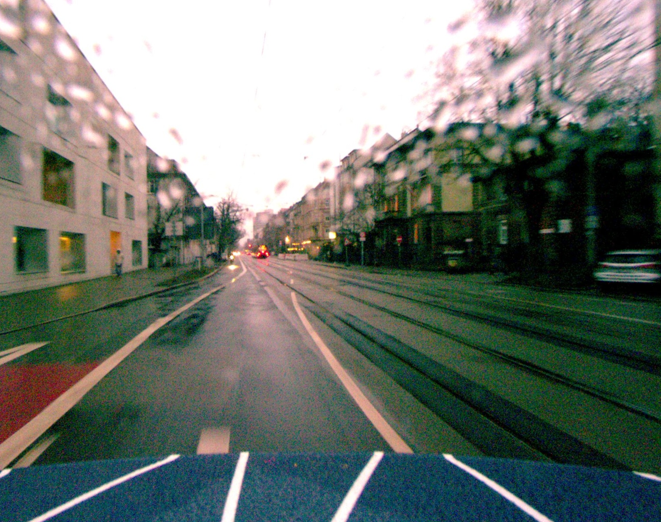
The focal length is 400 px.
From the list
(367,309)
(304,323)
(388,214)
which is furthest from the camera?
(388,214)

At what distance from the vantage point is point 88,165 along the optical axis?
20412 mm

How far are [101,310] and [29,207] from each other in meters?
6.81

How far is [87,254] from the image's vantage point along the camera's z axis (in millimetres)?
20120

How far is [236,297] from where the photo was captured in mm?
13985

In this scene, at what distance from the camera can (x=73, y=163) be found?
18.4m

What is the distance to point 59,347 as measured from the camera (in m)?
6.87

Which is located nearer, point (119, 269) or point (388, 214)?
point (119, 269)

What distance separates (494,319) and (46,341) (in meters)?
10.0

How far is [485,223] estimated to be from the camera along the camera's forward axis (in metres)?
35.3

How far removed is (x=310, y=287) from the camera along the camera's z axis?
17480mm

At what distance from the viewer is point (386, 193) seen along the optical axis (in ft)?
152

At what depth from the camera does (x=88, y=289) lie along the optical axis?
16456 millimetres

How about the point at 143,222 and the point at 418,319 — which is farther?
the point at 143,222

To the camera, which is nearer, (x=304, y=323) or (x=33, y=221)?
(x=304, y=323)

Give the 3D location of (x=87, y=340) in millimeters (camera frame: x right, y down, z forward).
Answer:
(-5020, 1653, 7371)

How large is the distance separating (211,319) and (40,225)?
11309 mm

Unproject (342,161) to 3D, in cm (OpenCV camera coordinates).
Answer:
(137, -1859, 7557)

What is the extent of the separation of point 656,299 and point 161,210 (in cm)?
3875

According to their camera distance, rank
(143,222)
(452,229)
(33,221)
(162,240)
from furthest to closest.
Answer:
1. (452,229)
2. (162,240)
3. (143,222)
4. (33,221)

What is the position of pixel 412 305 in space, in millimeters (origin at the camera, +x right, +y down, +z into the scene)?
(2187, 1269, 12237)

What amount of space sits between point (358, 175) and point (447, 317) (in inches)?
2214

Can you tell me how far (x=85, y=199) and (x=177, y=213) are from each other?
22061 mm
